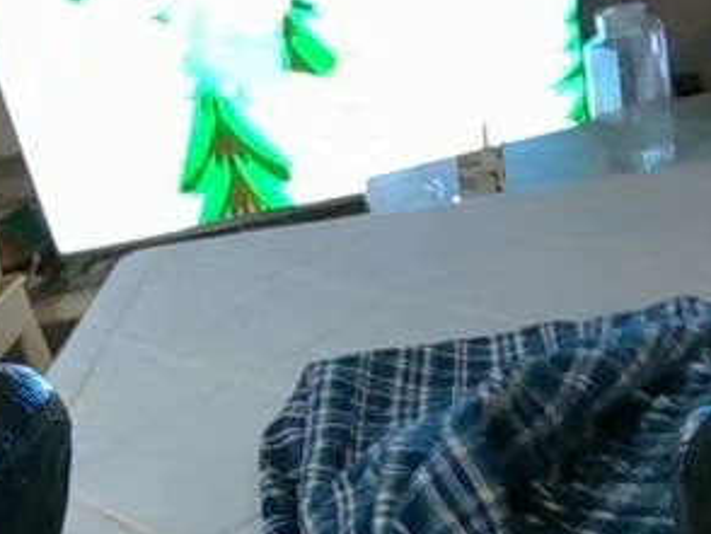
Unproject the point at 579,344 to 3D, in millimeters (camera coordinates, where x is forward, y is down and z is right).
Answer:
(282, 23, 64)

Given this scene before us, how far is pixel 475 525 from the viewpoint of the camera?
234 mm

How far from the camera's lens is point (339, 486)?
291 millimetres

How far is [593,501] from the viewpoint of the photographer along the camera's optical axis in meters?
0.245

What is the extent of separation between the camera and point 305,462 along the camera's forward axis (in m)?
0.347

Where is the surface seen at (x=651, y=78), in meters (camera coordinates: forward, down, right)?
(1.248, -0.228, 0.363)

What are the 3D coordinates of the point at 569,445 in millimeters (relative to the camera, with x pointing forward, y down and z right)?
(263, 48, 57)

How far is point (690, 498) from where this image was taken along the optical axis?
0.096 meters

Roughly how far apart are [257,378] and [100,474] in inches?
4.35

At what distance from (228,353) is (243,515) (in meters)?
0.186

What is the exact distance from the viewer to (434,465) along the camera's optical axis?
24.9 cm

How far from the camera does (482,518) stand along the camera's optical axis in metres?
0.235

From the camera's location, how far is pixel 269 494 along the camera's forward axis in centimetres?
34.9

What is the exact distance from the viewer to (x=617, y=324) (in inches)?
12.03
